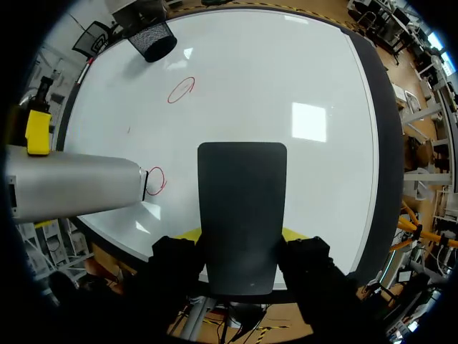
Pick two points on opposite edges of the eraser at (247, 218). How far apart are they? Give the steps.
True size: about 5.2 cm
Edges: (200, 218), (283, 218)
Size in the image = 283 - 200 = 83 px
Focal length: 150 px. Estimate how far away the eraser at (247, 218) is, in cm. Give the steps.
Depth = focal length * true size / size in the image = 150 * 5.2 / 83 = 9.4 cm
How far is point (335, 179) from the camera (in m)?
0.188
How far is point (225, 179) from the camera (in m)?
0.087
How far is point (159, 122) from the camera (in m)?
0.211
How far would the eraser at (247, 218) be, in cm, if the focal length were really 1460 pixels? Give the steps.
Depth = focal length * true size / size in the image = 1460 * 5.2 / 83 = 91.5 cm
